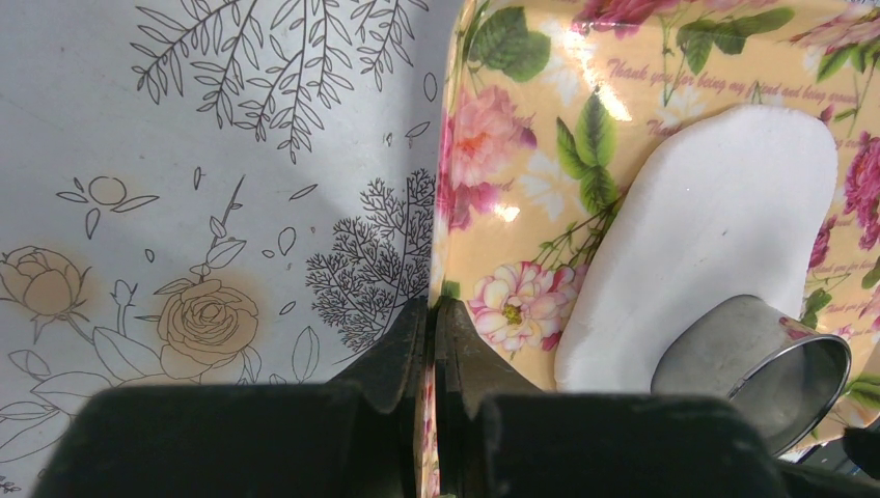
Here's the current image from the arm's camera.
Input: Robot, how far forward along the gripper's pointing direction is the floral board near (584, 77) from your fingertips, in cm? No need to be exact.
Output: 5 cm
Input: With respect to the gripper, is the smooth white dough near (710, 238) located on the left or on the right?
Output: Right
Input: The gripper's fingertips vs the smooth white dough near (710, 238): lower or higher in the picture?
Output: Lower
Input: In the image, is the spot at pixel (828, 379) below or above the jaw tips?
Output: Below
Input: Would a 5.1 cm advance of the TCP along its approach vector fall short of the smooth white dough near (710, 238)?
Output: Nope
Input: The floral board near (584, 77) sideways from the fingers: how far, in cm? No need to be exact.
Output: Right 5 cm
